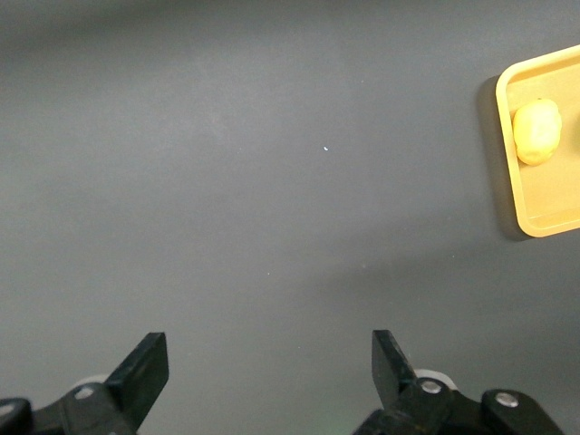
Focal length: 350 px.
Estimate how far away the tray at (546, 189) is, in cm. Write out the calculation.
Real size ≈ 26.4 cm
Opposite edges: (537, 57), (537, 236)
Apparent size = 236 − 57 = 179 px
Distance from the camera = focal length × real size / apparent size = 350 × 26.4 / 179 = 51.6 cm
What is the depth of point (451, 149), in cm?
55.0
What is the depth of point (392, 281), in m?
0.592
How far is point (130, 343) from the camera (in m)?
0.627
